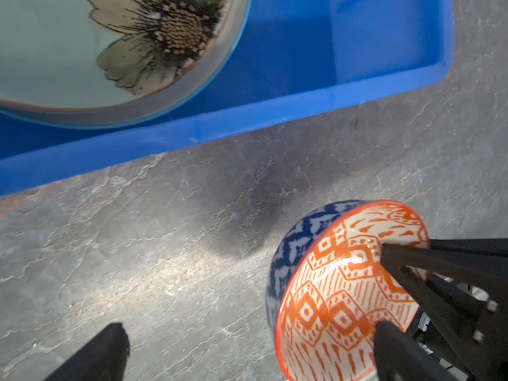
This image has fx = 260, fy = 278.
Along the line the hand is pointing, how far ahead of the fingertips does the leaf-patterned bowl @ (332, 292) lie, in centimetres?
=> Approximately 8.6 centimetres.
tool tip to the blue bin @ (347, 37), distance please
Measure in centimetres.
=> About 24.2 centimetres straight-line.
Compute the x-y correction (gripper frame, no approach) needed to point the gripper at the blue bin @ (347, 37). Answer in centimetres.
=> Shift 9.5 centimetres right and 10.1 centimetres up.
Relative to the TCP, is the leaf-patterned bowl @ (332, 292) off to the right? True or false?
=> true
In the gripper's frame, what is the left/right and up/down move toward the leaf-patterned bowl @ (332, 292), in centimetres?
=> You'd move 7.1 centimetres right and 6.8 centimetres down.
